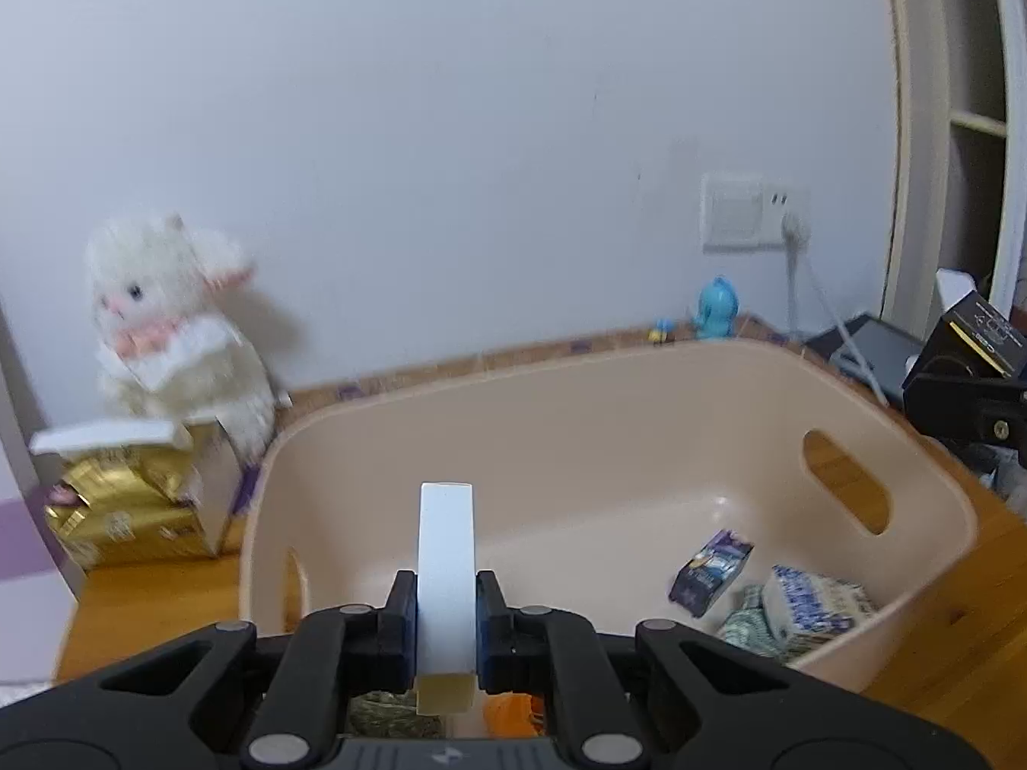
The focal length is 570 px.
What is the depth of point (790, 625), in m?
0.218
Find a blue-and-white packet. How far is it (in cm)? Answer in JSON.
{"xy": [813, 605], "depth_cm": 22.4}
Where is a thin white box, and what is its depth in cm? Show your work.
Location: (446, 552)
Endpoints: (446, 483), (446, 713)
Apparent size = 713 - 483 = 230 px
Real size ~ 6.1 cm
Depth = focal length * real size / apparent size = 570 * 6.1 / 230 = 15.1 cm
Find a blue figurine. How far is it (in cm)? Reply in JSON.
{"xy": [718, 309], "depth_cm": 55.0}
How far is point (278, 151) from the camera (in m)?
0.456
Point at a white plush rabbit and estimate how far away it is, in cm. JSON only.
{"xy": [180, 324], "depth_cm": 41.6}
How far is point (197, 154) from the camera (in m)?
0.436
